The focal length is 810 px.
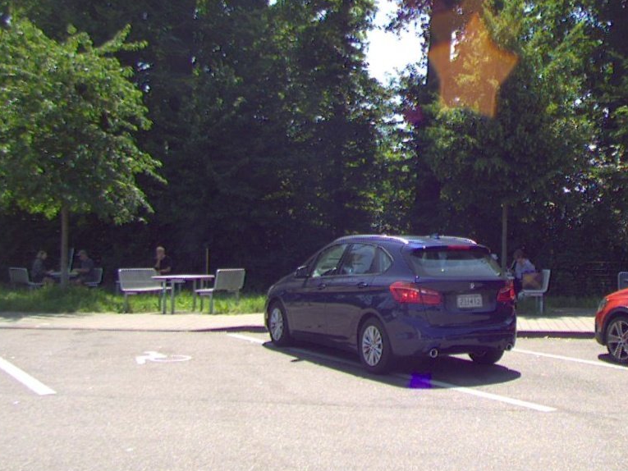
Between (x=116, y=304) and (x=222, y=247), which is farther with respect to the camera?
(x=222, y=247)

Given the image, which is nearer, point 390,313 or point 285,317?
point 390,313

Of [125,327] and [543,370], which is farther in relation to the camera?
[125,327]

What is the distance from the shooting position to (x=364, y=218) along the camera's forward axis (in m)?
29.8

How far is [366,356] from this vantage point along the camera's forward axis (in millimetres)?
9469

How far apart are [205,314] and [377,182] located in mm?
12320

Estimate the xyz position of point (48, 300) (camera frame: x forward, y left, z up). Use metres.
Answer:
(18.31, 5.64, -1.35)

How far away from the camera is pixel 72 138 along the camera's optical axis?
18309mm

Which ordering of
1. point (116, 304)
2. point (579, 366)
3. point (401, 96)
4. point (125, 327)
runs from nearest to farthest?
point (579, 366) → point (125, 327) → point (116, 304) → point (401, 96)

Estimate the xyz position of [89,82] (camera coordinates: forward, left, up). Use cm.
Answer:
(1952, 510, 339)

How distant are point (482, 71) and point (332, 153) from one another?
33.3 feet

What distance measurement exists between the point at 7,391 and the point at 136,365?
71.1 inches

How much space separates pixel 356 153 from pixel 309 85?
9.69 feet

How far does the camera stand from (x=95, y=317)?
15843 mm

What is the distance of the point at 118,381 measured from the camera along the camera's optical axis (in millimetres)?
8738

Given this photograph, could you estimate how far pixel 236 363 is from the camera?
33.0 feet

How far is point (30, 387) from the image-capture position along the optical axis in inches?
334

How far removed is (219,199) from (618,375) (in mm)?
20067

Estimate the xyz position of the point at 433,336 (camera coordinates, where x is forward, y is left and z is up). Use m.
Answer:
(8.76, -1.31, -1.06)

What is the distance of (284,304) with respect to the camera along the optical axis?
454 inches

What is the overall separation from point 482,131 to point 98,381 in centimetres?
1115

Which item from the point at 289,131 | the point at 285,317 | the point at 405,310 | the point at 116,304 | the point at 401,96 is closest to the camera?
the point at 405,310

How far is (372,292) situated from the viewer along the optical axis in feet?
30.9
